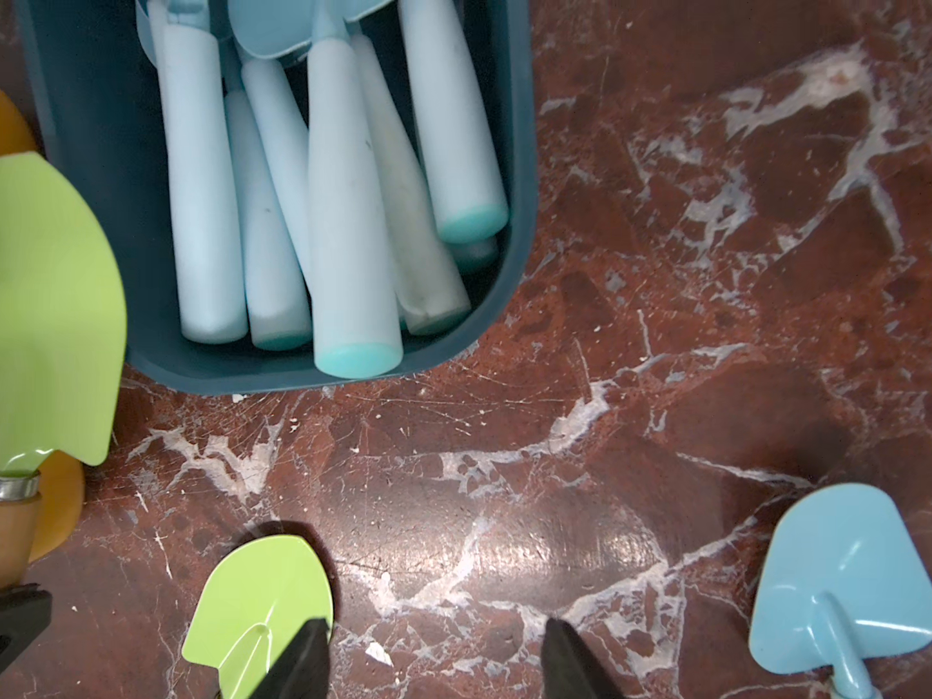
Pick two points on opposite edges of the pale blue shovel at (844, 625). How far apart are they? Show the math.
Real size ~ 7.3 cm
Opposite edges: (755, 606), (927, 644)
Size in the image = sqrt((927 - 755)**2 + (644 - 606)**2) = 176 px
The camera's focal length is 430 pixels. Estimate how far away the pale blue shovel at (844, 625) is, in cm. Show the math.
Depth = focal length * real size / size in the image = 430 * 7.3 / 176 = 17.8 cm
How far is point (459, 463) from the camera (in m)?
0.216
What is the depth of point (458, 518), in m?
0.220
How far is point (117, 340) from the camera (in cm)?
15.0
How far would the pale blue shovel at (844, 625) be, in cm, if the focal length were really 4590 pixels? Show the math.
Depth = focal length * real size / size in the image = 4590 * 7.3 / 176 = 190.4 cm
